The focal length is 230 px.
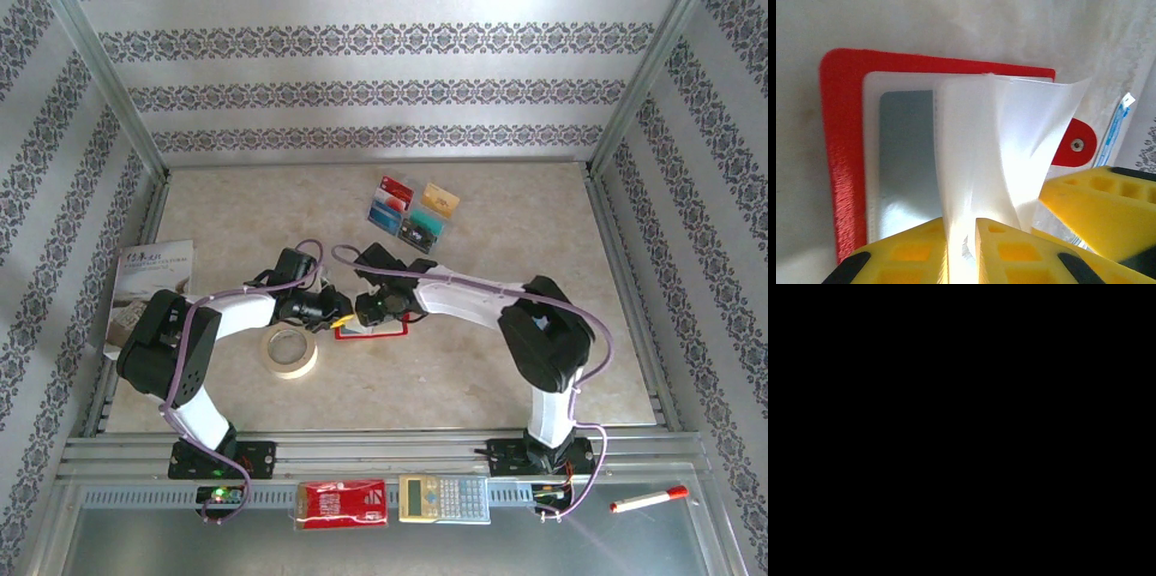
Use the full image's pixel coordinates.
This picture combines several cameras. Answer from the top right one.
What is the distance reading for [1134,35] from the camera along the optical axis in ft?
1.03

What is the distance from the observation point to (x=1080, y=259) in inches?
2.39

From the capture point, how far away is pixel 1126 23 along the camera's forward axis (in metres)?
0.27

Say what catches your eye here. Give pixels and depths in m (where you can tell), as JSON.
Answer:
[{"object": "clear pocket leaf", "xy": [1001, 149]}, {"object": "grey panel", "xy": [907, 149], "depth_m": 0.096}, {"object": "card holder", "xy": [840, 149], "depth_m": 0.076}]

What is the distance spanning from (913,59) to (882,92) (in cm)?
1.7

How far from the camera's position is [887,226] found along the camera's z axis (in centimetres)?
10.1

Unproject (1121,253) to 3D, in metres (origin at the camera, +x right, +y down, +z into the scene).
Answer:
(0.083, 0.057, 0.120)

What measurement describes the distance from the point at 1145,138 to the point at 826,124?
2.346 ft

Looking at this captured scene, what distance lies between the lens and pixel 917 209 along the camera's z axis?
0.11 meters

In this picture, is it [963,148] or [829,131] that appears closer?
[829,131]

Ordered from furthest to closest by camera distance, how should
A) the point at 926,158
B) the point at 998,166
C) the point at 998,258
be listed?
the point at 998,166 → the point at 926,158 → the point at 998,258

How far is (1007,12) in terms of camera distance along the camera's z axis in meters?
0.12

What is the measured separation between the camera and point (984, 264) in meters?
0.06

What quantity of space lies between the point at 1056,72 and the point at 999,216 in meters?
0.12

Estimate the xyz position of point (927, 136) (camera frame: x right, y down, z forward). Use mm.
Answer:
(-15, -3, 101)

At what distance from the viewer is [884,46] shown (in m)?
0.08

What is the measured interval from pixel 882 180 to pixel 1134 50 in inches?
16.15

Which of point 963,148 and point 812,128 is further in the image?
point 963,148
